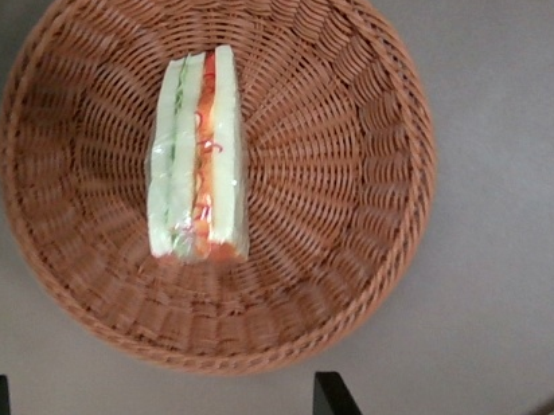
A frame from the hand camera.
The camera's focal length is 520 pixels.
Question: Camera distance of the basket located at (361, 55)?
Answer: 33.7cm

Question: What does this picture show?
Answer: A plastic-wrapped sandwich lies in a round brown woven basket on a plain grey surface, with dark gripper tips visible at the bottom edge.

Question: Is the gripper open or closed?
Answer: The gripper appears to be open, with its two dark fingertips wide apart.

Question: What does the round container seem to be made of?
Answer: It seems to be made of woven wicker or a similar rattan-like material.

